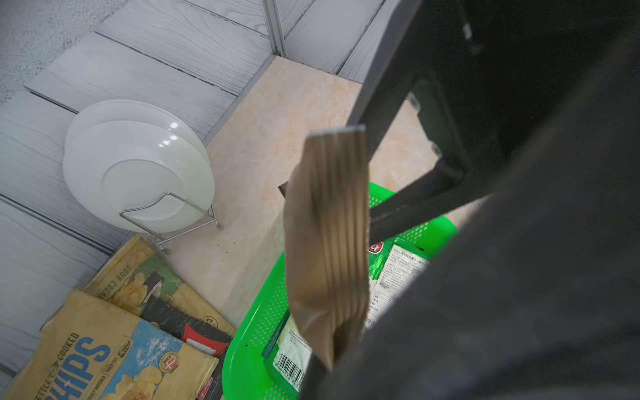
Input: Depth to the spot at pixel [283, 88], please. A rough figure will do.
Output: Roughly 24 inches
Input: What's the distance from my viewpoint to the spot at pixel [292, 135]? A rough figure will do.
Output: Roughly 22 inches
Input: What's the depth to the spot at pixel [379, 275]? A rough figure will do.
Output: Roughly 15 inches
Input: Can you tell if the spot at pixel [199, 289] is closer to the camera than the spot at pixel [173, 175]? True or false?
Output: False
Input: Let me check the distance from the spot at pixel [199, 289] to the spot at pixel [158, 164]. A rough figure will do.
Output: Roughly 9 inches
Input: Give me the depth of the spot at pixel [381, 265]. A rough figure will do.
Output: Roughly 15 inches
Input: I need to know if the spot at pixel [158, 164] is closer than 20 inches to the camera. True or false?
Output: True
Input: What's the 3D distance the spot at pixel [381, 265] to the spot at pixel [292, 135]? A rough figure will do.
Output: Roughly 14 inches
